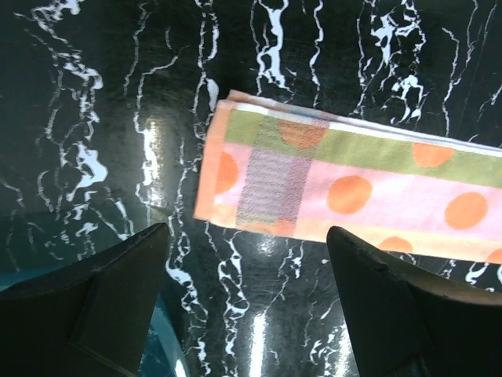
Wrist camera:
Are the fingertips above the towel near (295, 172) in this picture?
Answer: No.
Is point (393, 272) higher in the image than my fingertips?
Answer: No.
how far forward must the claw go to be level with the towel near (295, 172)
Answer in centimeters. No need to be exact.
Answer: 12 cm.
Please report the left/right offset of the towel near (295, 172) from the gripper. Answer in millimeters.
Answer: I'd say 42 mm right.
